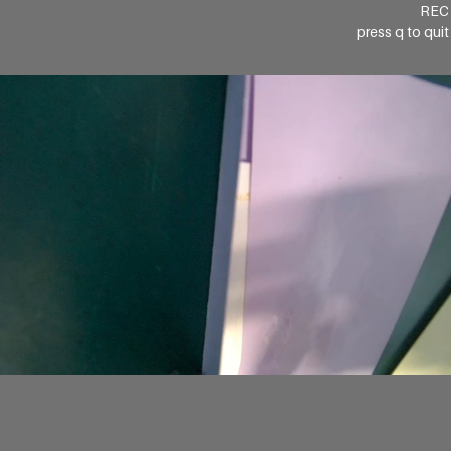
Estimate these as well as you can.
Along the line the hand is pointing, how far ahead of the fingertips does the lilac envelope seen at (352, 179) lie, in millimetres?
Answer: Measured along the approach axis, the fingertips are short of the lilac envelope seen at (352, 179) by 21 millimetres.
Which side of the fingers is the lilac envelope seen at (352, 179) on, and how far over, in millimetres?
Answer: The lateral shift required before the jaws line up with the lilac envelope seen at (352, 179) is 54 millimetres right.
